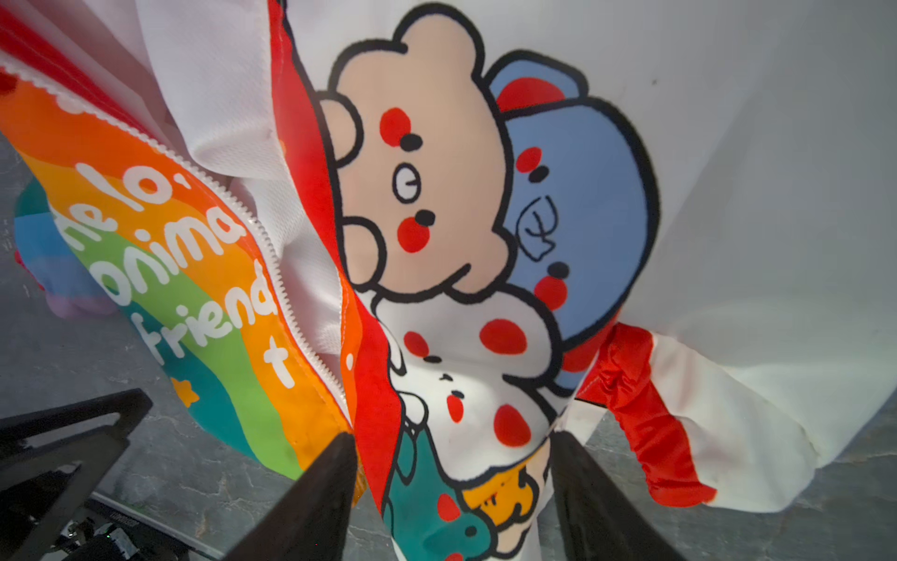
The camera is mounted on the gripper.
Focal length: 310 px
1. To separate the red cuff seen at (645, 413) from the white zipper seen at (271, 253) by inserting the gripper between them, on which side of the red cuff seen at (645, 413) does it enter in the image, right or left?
left
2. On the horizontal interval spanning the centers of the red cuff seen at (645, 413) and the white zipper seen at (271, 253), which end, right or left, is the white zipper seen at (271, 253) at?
left
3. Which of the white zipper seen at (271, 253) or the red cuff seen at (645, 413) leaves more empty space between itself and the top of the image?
the red cuff
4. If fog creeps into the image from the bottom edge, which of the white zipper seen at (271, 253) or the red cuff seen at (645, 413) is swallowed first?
the red cuff
